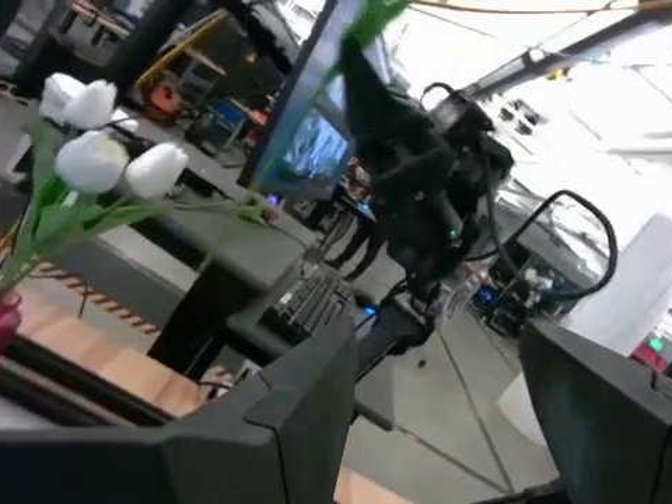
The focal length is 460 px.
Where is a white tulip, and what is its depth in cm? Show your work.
Position in the image: (91, 158)
Opposite edges: (68, 186), (114, 140)
Apparent span = √((114 − 68)² + (186 − 140)²) = 65 px
Actual span ≈ 4.2 cm
Distance = focal length × actual span ÷ apparent span = 460 × 4.2 ÷ 65 = 29.7 cm
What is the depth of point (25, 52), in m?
3.457
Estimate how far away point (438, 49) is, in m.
3.612
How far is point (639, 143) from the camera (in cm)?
459.9
